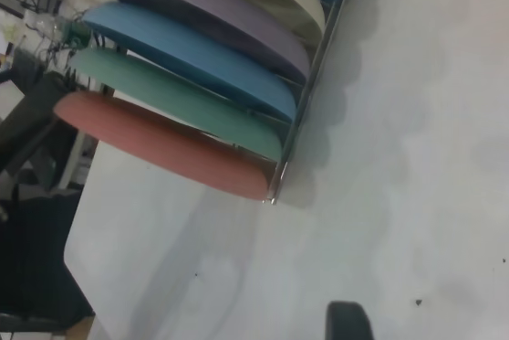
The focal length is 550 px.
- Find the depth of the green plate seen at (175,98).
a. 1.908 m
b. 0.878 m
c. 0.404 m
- c
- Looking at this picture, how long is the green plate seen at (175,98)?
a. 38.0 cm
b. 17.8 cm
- b
